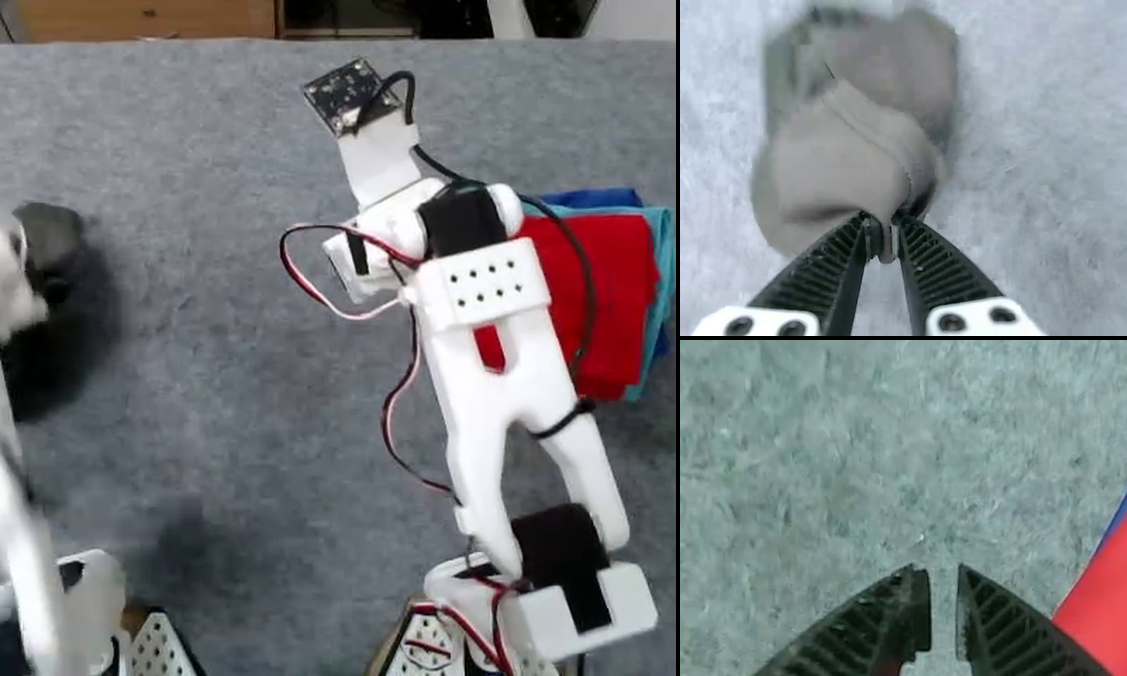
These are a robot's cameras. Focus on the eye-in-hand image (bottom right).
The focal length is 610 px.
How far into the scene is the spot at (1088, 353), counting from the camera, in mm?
245

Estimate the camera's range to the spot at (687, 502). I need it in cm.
25.8

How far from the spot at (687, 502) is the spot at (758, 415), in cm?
4.5

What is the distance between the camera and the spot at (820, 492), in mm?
257

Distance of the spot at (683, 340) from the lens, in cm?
25.7

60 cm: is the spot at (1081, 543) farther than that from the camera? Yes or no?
No.

